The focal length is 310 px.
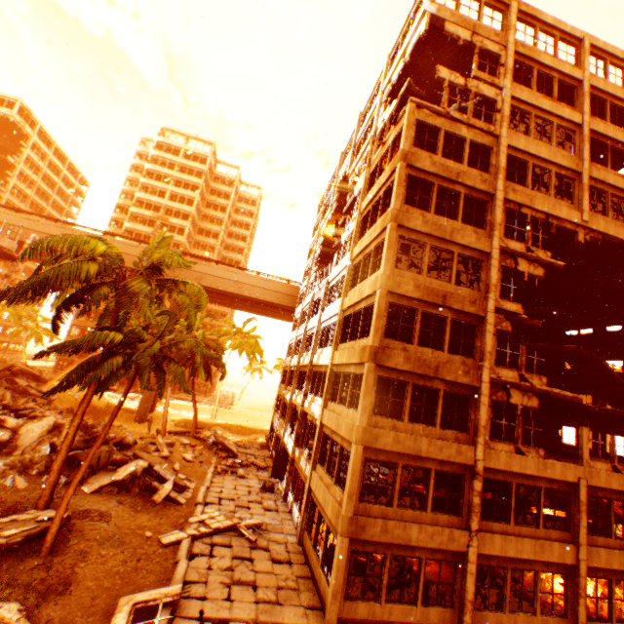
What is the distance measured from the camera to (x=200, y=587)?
10758 millimetres

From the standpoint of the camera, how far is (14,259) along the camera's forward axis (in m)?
28.1

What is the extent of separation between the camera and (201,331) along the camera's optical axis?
3122cm

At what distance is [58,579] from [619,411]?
2402cm

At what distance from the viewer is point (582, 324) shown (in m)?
29.2

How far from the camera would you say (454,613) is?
36.6 feet

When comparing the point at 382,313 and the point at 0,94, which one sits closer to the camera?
the point at 382,313

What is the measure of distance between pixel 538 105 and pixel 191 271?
35.1m

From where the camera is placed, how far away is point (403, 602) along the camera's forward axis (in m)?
10.9

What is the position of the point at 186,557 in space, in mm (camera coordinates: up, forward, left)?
(-9523, 12117, 4866)

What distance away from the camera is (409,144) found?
1416 cm

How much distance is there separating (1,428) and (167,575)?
14.7 m

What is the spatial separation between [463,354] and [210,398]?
4999cm

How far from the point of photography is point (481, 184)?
14.7 m

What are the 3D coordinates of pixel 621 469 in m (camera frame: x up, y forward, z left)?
(-6.92, 13.70, -13.60)

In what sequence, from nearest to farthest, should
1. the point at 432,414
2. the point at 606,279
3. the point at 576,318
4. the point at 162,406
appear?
the point at 432,414 < the point at 606,279 < the point at 576,318 < the point at 162,406

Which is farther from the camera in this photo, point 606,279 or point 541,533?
point 606,279

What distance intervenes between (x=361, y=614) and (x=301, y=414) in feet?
36.2

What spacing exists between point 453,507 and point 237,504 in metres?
11.5

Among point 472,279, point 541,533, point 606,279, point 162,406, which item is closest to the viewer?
point 541,533

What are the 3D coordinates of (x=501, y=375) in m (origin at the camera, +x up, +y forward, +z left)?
(-2.71, 13.22, -8.03)

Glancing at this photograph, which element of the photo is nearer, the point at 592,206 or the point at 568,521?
the point at 568,521

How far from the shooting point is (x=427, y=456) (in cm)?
1181
